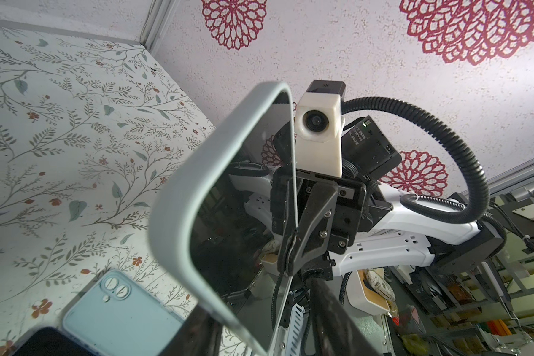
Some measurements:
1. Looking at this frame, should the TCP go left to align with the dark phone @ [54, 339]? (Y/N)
Y
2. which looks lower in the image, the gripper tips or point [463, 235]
The gripper tips
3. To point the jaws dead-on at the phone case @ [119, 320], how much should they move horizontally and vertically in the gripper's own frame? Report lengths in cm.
Left: 19.7cm / down: 19.6cm
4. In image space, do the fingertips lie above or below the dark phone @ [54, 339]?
Above
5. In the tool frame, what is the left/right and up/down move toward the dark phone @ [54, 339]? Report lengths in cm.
Left: 23.2cm / down: 16.0cm
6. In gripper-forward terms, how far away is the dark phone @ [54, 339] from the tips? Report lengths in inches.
About 2.4in
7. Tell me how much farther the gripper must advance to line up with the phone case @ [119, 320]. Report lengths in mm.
About 100mm
